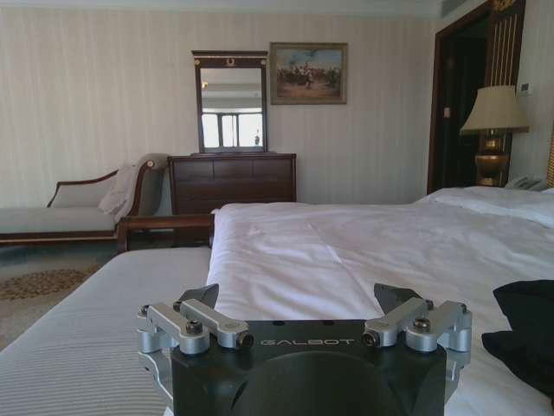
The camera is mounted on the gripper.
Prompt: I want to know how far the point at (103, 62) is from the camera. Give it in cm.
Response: 334 cm

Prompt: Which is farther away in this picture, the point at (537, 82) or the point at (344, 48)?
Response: The point at (344, 48)

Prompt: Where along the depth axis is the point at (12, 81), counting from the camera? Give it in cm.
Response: 328 cm

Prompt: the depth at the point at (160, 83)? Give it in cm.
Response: 342 cm

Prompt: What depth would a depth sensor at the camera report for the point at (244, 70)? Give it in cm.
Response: 343 cm

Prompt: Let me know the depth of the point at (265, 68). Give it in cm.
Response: 344 cm

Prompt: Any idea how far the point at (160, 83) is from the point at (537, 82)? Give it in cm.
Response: 320 cm

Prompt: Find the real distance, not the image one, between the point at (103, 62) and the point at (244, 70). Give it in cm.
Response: 139 cm

